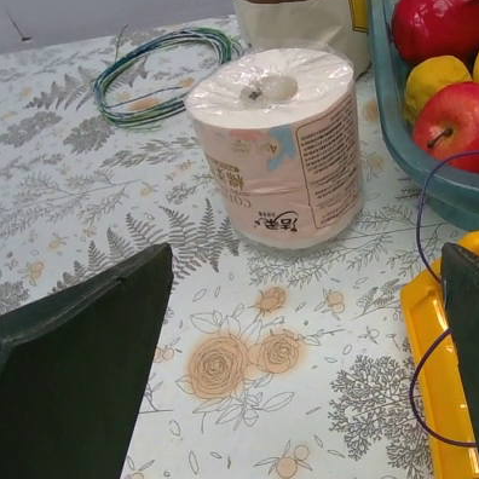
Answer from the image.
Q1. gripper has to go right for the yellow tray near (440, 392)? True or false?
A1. true

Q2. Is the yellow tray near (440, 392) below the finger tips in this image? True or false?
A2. true

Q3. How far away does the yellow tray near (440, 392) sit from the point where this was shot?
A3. 23.7 centimeters

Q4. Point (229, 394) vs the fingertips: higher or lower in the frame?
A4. lower

